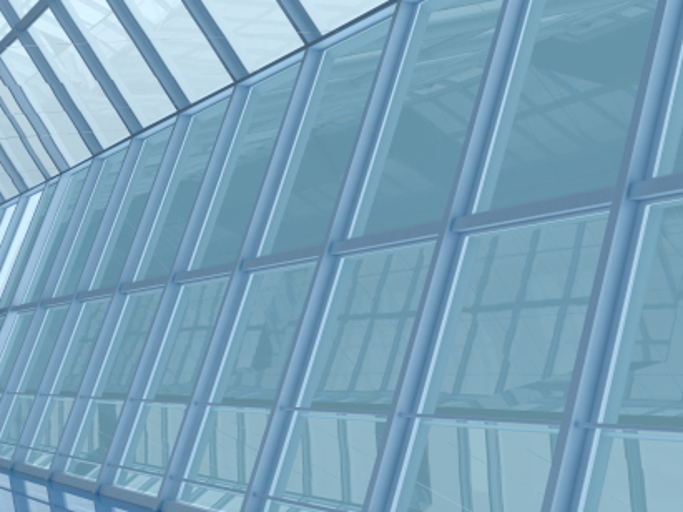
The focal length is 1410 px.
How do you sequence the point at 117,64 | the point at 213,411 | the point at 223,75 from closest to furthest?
the point at 117,64 < the point at 223,75 < the point at 213,411

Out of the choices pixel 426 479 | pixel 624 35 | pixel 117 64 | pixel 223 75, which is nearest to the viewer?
pixel 117 64

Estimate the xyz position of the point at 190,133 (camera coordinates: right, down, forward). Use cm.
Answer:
(-387, -312, 3619)

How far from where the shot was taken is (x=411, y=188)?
38100 millimetres

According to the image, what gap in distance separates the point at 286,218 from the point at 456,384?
21.2ft

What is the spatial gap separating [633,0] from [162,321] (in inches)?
1359

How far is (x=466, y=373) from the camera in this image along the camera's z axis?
38.0 m

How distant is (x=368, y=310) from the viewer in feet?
116

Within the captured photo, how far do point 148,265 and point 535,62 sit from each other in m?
15.8

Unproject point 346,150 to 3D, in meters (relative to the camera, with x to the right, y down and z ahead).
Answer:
(0.13, -2.77, 37.02)

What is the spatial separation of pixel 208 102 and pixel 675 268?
30389 millimetres

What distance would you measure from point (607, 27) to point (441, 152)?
31.4ft

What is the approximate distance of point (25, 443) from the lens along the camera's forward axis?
18.7 meters

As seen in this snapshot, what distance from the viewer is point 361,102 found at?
3824 centimetres

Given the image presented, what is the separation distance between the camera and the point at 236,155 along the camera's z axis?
116ft

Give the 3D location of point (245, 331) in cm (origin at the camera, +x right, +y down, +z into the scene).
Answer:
(-218, 160, 3226)

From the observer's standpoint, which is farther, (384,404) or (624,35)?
(624,35)

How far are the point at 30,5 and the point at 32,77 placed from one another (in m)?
3.23

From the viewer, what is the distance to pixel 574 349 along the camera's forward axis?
136 ft

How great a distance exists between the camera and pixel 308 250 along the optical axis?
12.3m

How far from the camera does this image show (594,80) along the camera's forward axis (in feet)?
147

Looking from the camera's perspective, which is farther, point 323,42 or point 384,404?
point 384,404

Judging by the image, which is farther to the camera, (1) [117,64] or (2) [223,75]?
(2) [223,75]
